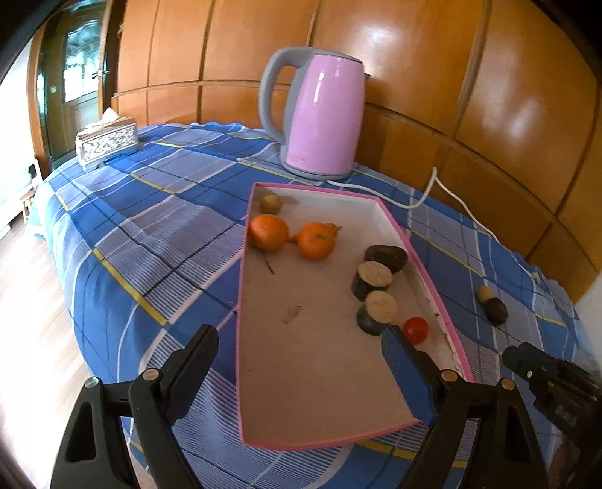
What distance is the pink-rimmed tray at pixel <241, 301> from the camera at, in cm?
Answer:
About 16.7 cm.
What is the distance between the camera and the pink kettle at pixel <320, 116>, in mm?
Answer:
About 323 mm.
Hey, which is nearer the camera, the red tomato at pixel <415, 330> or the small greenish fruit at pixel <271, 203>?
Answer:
The red tomato.
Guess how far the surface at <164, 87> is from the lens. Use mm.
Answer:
About 593 mm.
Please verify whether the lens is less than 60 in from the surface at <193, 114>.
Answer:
Yes.
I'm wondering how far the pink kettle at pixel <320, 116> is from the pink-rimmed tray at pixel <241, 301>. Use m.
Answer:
About 0.318 m.
